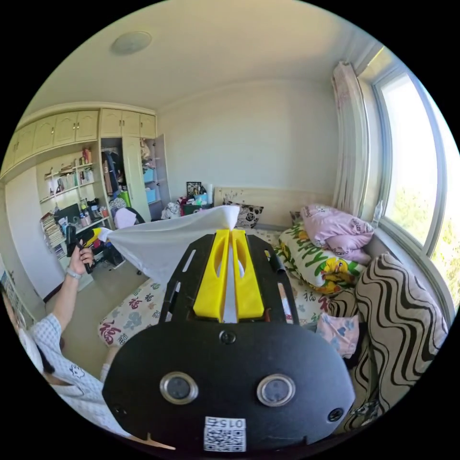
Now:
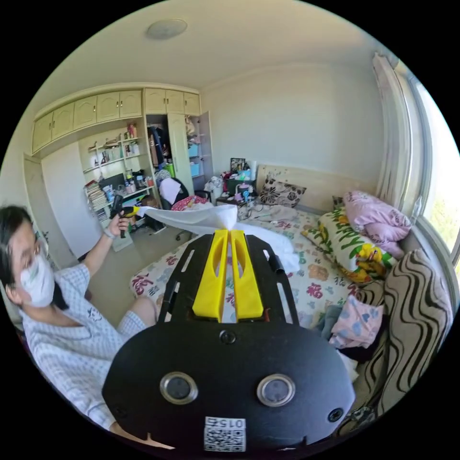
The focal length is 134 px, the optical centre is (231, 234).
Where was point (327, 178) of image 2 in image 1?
[283, 193]
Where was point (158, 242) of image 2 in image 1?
[120, 278]
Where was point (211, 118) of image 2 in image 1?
[166, 140]
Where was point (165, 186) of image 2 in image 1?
[120, 216]
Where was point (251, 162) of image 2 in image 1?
[207, 185]
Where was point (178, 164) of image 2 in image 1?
[133, 191]
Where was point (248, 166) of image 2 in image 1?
[205, 190]
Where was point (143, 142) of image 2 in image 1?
[97, 168]
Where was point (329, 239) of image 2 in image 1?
[292, 257]
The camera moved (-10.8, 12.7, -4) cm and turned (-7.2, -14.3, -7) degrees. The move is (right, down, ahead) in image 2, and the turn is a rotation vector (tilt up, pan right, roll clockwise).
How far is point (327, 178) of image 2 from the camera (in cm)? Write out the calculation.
Match in image 1: (283, 193)
Lens distortion: too large to triangulate
Depth by eye ≈ 152.9 cm
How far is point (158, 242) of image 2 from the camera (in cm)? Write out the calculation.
Match in image 1: (120, 278)
Lens distortion: too large to triangulate
Depth by eye ≈ 219.3 cm
